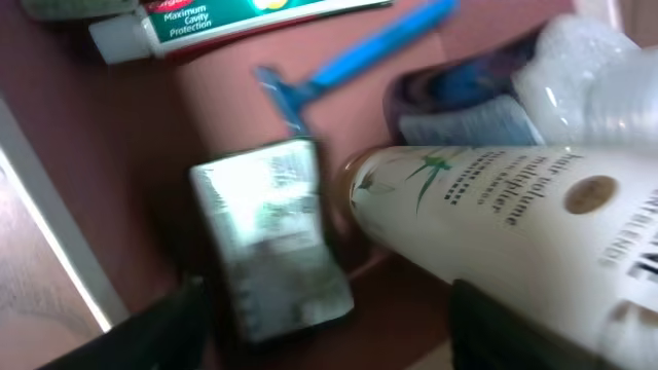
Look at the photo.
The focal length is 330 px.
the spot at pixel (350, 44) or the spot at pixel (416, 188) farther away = the spot at pixel (350, 44)
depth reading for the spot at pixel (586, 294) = 62 millimeters
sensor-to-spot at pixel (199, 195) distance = 132 millimeters
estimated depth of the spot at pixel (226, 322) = 166 millimeters
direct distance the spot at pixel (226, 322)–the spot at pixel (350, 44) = 159 millimeters
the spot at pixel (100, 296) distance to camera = 78 millimeters
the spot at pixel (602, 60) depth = 97 millimeters
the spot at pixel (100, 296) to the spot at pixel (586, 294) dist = 104 millimeters
